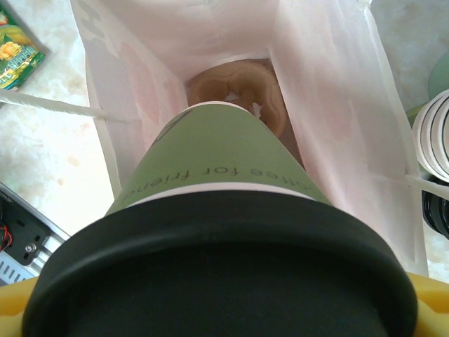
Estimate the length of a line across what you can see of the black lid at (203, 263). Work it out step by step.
Real size: about 7.5 cm
Edge pixels: (46, 263), (399, 263)
Size in pixels = 399 - 46 = 353 px
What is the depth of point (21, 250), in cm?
41.3
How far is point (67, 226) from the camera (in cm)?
41.2
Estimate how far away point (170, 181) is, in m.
0.067
